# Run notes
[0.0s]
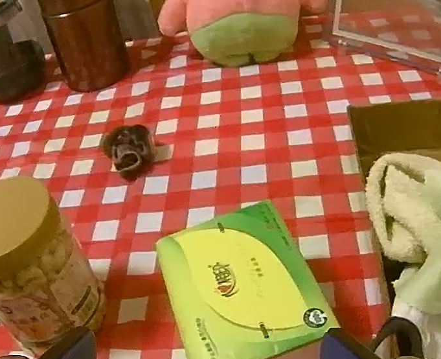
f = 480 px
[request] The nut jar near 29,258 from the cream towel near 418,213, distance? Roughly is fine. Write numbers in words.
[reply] twenty-eight centimetres
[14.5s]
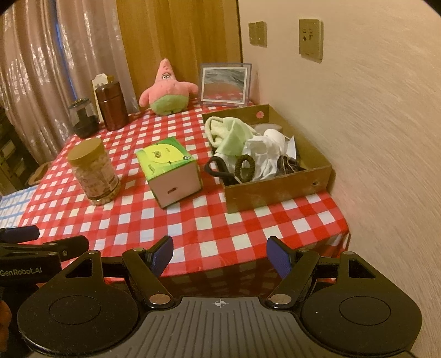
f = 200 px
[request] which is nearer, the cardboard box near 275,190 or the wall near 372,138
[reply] the wall
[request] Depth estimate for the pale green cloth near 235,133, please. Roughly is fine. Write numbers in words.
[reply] thirty-nine centimetres
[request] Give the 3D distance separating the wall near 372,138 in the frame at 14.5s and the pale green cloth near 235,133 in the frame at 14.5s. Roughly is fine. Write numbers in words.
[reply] twenty-five centimetres
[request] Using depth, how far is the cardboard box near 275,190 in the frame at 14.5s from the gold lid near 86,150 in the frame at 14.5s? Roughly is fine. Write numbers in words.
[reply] forty centimetres
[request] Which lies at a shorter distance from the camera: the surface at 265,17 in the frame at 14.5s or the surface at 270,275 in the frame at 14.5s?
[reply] the surface at 270,275 in the frame at 14.5s
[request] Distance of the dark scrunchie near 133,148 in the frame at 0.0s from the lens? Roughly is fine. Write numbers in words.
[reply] fifty-five centimetres
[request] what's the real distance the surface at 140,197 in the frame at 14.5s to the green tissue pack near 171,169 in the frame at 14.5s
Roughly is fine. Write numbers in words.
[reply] thirteen centimetres
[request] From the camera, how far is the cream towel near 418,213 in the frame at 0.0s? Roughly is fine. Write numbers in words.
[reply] thirty-three centimetres
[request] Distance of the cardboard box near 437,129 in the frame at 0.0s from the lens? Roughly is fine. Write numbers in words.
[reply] forty-seven centimetres
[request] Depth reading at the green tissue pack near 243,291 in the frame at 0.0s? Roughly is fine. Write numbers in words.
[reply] thirty-one centimetres
